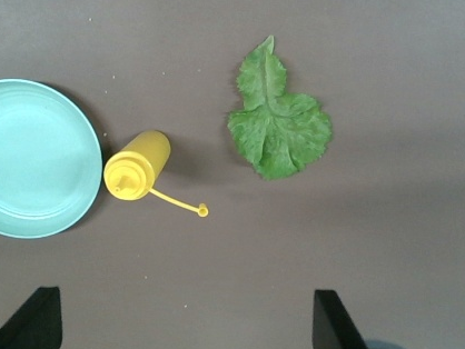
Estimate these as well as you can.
Operator: depth of the mint-green plate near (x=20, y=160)
Answer in mm.
Robot: 538
Operator: fingers to the green lettuce leaf how far
Answer in mm.
Robot: 381
Operator: Measure how far the yellow squeeze bottle sits above or below the gripper's centerline in the wrist view. Answer in mm.
Robot: up by 8
Operator: Would the yellow squeeze bottle remain out ahead of the end effector after it moves 100 millimetres forward?
Robot: yes
